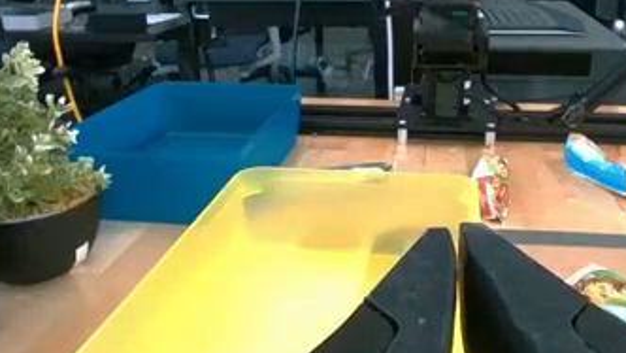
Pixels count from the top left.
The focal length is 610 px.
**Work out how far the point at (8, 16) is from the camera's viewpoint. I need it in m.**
2.25 m.

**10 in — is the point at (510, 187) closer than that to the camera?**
Nope.

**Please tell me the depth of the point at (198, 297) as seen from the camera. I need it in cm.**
41 cm.

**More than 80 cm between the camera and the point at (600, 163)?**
Nope.

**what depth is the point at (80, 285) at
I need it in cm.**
49 cm.

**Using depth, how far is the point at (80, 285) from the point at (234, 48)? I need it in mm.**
1141 mm.

